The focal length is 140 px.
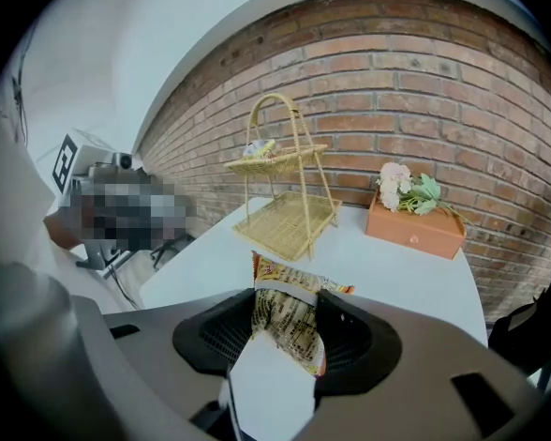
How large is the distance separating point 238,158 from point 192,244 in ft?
1.40

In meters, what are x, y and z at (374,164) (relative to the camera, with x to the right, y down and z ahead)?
(0.290, -0.167, 0.349)

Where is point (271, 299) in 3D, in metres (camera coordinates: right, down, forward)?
(-0.003, 0.053, 0.089)

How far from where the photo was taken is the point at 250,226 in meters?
0.42

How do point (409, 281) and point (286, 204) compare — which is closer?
point (409, 281)

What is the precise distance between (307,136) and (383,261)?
0.31m

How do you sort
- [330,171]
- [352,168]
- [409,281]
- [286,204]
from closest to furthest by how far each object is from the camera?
[409,281], [352,168], [330,171], [286,204]

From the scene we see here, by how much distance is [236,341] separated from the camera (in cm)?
7.1

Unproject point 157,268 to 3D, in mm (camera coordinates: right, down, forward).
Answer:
(-1534, 615, 1525)

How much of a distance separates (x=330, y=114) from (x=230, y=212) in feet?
2.58

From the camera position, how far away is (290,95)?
1.195 feet

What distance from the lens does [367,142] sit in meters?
0.33

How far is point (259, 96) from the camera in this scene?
0.41 meters

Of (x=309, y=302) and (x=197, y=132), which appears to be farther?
(x=197, y=132)

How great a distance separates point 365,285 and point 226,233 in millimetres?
431

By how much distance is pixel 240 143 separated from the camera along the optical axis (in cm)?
57.5

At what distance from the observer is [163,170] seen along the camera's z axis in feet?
4.18

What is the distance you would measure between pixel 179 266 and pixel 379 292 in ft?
1.68

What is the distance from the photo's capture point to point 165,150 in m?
1.03

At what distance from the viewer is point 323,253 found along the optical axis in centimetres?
31.9

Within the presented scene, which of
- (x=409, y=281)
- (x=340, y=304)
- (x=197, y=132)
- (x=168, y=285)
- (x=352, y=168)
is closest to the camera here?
(x=340, y=304)

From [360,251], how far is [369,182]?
9.23 inches

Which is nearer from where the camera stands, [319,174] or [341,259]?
[341,259]
